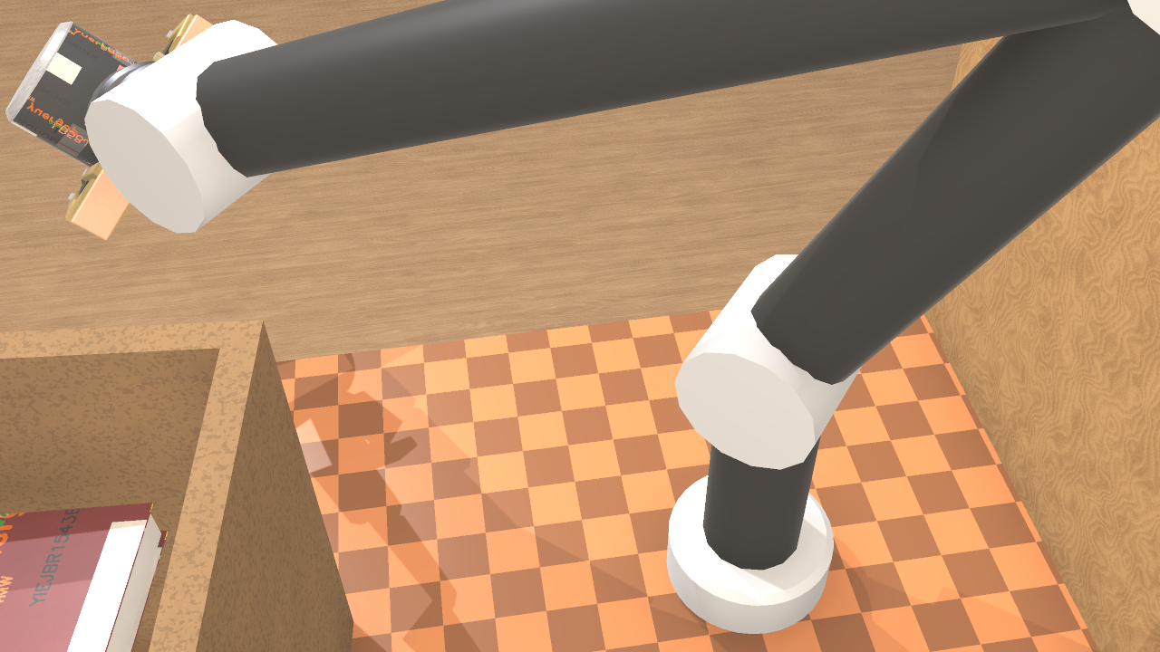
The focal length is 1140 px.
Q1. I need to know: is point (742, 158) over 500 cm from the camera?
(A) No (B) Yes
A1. A

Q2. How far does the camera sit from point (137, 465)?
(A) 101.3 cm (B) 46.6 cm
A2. B

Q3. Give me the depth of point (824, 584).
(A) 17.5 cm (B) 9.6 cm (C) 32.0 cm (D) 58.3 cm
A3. D

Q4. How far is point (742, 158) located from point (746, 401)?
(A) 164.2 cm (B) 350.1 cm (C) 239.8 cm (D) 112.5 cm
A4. A

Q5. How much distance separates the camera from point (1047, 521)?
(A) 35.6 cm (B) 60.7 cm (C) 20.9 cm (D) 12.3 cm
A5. B

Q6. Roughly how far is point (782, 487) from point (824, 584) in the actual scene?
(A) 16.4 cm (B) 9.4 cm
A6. B

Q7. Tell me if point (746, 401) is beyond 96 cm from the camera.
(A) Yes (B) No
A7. B

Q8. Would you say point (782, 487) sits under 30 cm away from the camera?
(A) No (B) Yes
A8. A

